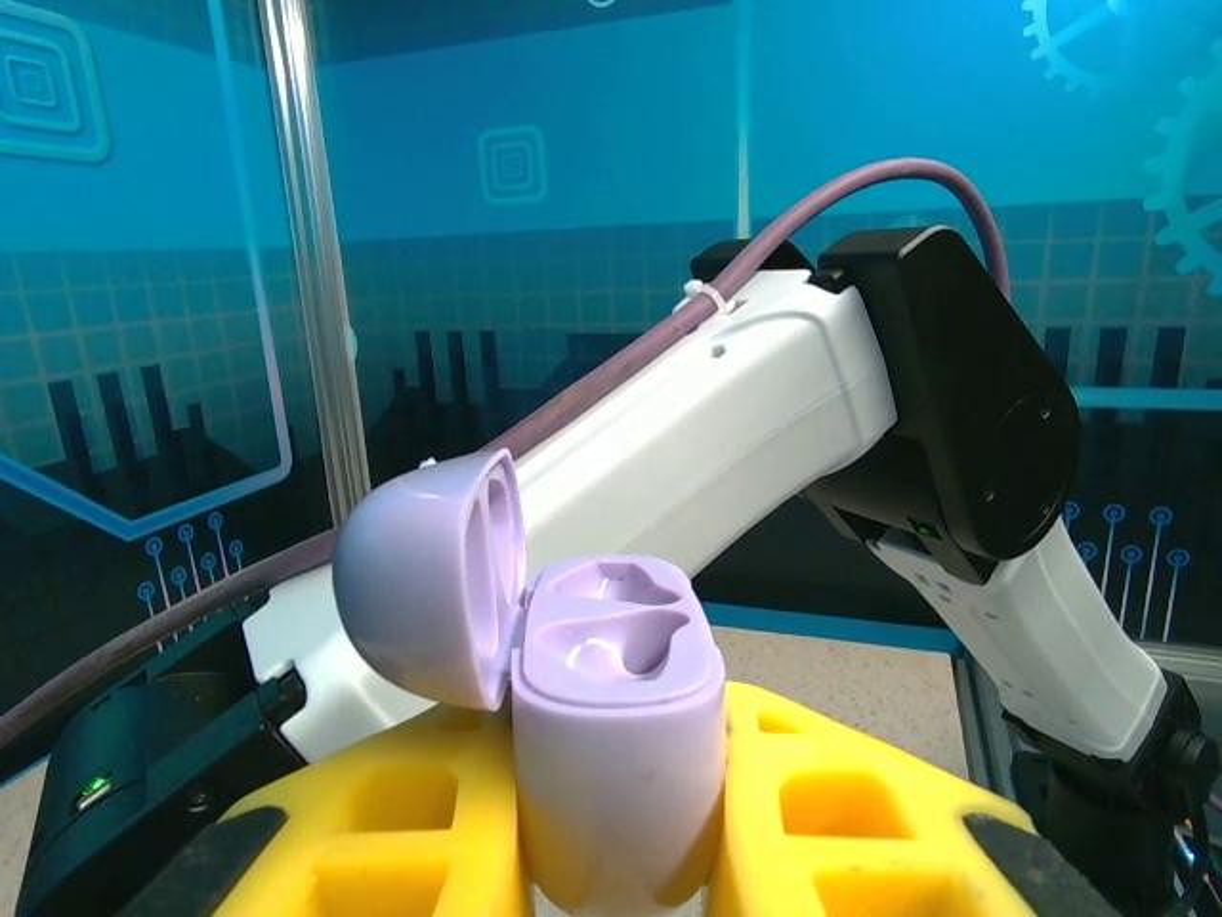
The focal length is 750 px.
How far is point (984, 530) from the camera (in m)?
0.231
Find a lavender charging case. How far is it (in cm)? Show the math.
Position in the image: (604, 658)
Edges: (414, 472), (711, 860)
Apparent size = √((711 − 414)² + (860 − 472)²) = 489 px
Physical size ≈ 4.5 cm
Distance = focal length × physical size ÷ apparent size = 750 × 4.5 ÷ 489 = 6.9 cm
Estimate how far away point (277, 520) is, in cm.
86.6
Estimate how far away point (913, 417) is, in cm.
21.6
